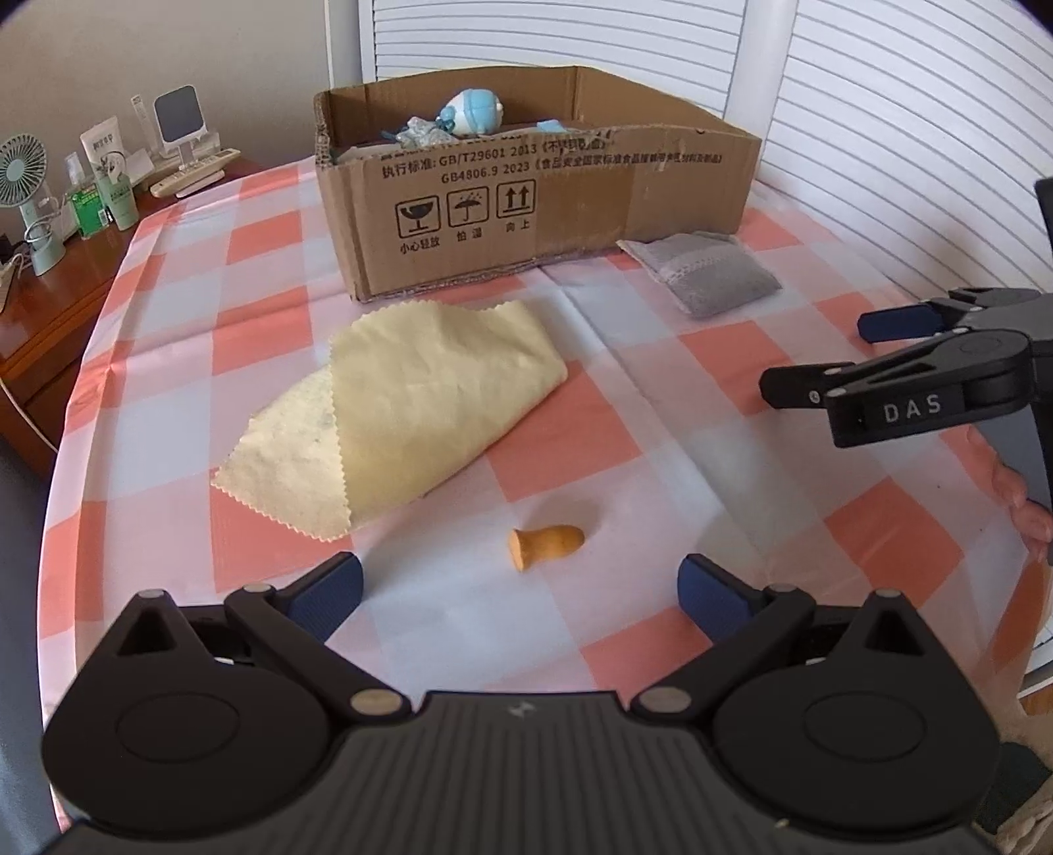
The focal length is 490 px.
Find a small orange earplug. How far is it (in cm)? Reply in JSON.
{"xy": [547, 546], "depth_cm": 14.9}
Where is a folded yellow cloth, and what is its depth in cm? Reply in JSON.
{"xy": [402, 408], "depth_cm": 17.3}
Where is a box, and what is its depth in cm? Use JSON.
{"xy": [527, 204], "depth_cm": 21.7}
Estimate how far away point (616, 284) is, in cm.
24.5
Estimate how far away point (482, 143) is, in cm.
18.3
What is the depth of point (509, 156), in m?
0.19
